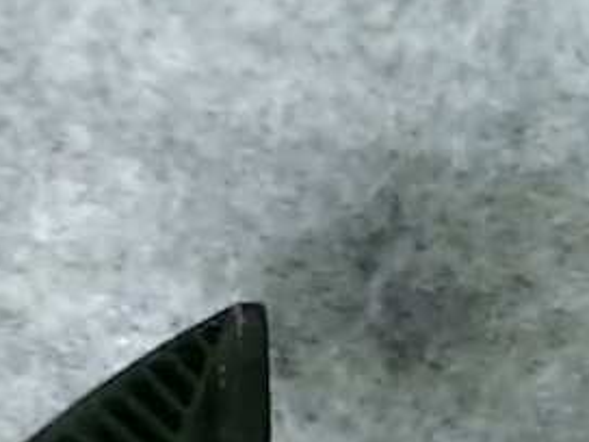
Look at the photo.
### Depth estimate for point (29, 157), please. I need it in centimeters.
12.8 centimeters

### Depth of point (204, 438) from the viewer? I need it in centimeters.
11.1 centimeters

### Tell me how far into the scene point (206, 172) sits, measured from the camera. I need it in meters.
0.129 meters

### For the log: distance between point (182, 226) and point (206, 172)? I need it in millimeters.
9 millimeters

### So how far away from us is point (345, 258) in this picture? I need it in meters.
0.135 meters

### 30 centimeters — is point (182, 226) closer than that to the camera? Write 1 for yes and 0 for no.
1

